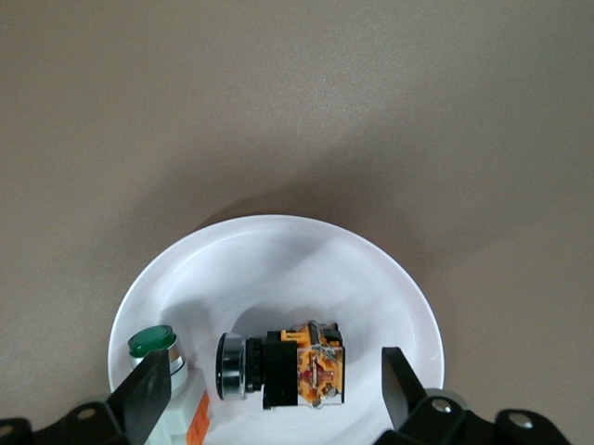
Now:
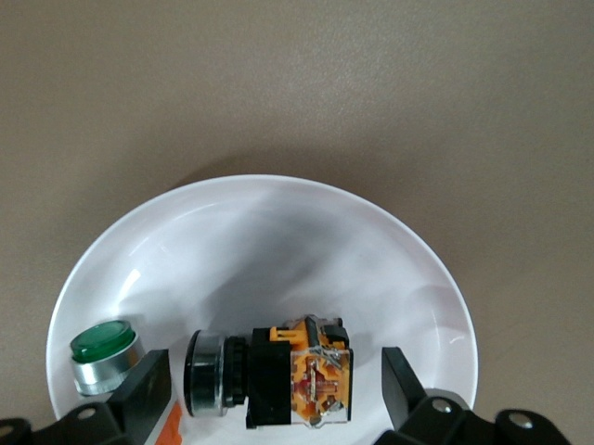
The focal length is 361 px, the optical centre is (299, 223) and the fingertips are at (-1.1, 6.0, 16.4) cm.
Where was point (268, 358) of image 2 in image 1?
[280, 354]
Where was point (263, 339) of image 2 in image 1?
[275, 339]
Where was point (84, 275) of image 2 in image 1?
[137, 292]
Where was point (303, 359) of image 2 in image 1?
[306, 354]
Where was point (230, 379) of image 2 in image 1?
[251, 370]
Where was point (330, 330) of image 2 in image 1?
[328, 332]
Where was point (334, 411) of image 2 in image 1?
[331, 395]
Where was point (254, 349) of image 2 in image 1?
[269, 347]
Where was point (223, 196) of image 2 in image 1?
[243, 229]
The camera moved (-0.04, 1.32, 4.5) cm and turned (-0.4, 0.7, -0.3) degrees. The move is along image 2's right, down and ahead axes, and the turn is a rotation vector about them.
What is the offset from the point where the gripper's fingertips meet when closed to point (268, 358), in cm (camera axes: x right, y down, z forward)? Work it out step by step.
Match in image 1: (280, 354)
Lens distortion: small
Corrected for the turn = (280, 354) rotated by (0.4, -0.7, 0.3) degrees = (275, 351)
Disparity in x = 275 - 268 = 7 px, too small to triangulate
Estimated depth ≈ 14.7 cm
Right of the camera = (x - centre x) · depth / focal length = (268 - 299) · 14.7 / 361 = -1.3 cm
Down from the camera = (y - centre y) · depth / focal length = (358 - 223) · 14.7 / 361 = 5.5 cm
From the fingertips = (right, down, depth) - fingertips = (-1.3, 5.5, 14.7) - (-1.1, 6.0, 16.4) = (-0.2, -0.5, -1.7) cm
Between the fingers? yes
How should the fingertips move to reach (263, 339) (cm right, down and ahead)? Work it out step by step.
Match in image 1: (275, 339)
Lens distortion: small
Corrected for the turn = (275, 339) rotated by (0.4, -0.7, 0.3) degrees = (270, 336)
Disparity in x = 270 - 263 = 7 px, too small to triangulate
Estimated depth ≈ 15.6 cm
Right of the camera = (x - centre x) · depth / focal length = (263 - 299) · 15.6 / 361 = -1.6 cm
Down from the camera = (y - centre y) · depth / focal length = (339 - 223) · 15.6 / 361 = 5.0 cm
From the fingertips = (right, down, depth) - fingertips = (-1.6, 5.0, 15.6) - (-1.1, 6.0, 16.4) = (-0.5, -1.0, -0.8) cm
Between the fingers? maybe
